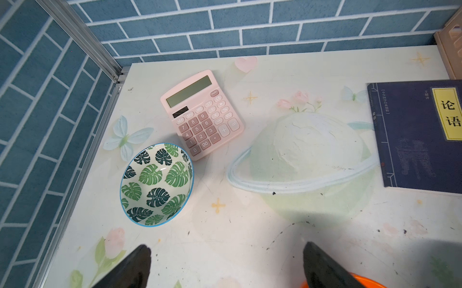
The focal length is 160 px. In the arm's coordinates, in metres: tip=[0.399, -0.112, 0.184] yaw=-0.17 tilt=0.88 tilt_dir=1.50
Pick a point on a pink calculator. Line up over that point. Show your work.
Pink calculator: pixel (206, 120)
Spot straight below the gripper: (239, 234)
Offset right in the picture ≈ -0.057 m
Offset up in the picture ≈ 0.187 m
Picture right, in the arm's axes = (cos(yaw), sin(yaw)) = (cos(-0.17), sin(-0.17)) = (0.986, -0.169)
Picture up, in the arm's axes = (-sin(yaw), cos(yaw)) = (0.169, 0.986)
Move = offset right × picture right + offset up × picture up = -0.057 × (0.986, -0.169) + 0.187 × (0.169, 0.986) = (-0.025, 0.194) m
Target = tip + move = (0.399, -0.112) + (-0.025, 0.194) = (0.374, 0.082) m
Distance to move = √((-0.025)² + 0.194²) = 0.196 m
Lined up before moving (within 0.02 m)? 0.196 ≥ 0.02, so no
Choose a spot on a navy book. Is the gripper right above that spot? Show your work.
Navy book: pixel (416, 109)
Spot straight below the gripper: (239, 234)
Offset right in the picture ≈ 0.305 m
Offset up in the picture ≈ 0.181 m
Picture right, in the arm's axes = (cos(yaw), sin(yaw)) = (cos(-0.17), sin(-0.17)) = (0.986, -0.169)
Picture up, in the arm's axes = (-sin(yaw), cos(yaw)) = (0.169, 0.986)
Move = offset right × picture right + offset up × picture up = 0.305 × (0.986, -0.169) + 0.181 × (0.169, 0.986) = (0.331, 0.127) m
Target = tip + move = (0.399, -0.112) + (0.331, 0.127) = (0.730, 0.015) m
Distance to move = √(0.331² + 0.127²) = 0.355 m
Lined up (within 0.02 m)? 0.355 ≥ 0.02, so no
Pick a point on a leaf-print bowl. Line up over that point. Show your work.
Leaf-print bowl: pixel (157, 180)
Spot straight below the gripper: (239, 234)
Offset right in the picture ≈ -0.146 m
Offset up in the picture ≈ 0.083 m
Picture right, in the arm's axes = (cos(yaw), sin(yaw)) = (cos(-0.17), sin(-0.17)) = (0.986, -0.169)
Picture up, in the arm's axes = (-sin(yaw), cos(yaw)) = (0.169, 0.986)
Move = offset right × picture right + offset up × picture up = -0.146 × (0.986, -0.169) + 0.083 × (0.169, 0.986) = (-0.130, 0.107) m
Target = tip + move = (0.399, -0.112) + (-0.130, 0.107) = (0.269, -0.005) m
Distance to move = √((-0.130)² + 0.107²) = 0.168 m
Lined up before moving (within 0.02 m)? 0.168 ≥ 0.02, so no
